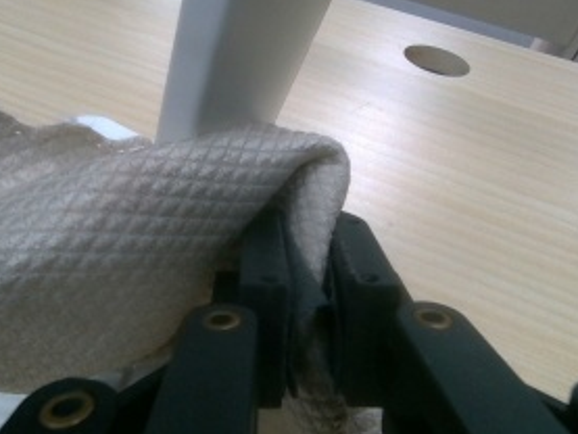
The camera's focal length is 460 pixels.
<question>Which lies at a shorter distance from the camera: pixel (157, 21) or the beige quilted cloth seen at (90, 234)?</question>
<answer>The beige quilted cloth seen at (90, 234)</answer>
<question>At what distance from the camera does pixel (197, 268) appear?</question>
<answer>9.2 centimeters</answer>
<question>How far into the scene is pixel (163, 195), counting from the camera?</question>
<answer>8.4 centimeters</answer>
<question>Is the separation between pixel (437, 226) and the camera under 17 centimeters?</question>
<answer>No</answer>
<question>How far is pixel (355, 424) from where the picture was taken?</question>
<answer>8.0 centimeters</answer>
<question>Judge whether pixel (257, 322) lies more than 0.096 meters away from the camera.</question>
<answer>No</answer>
